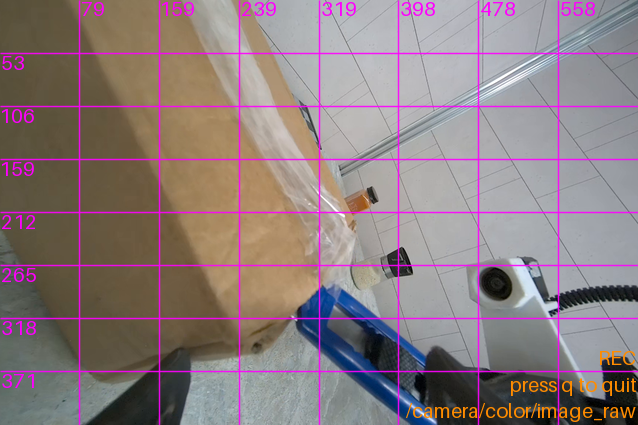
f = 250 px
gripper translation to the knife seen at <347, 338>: right 17 mm; up 3 mm; forward 7 mm
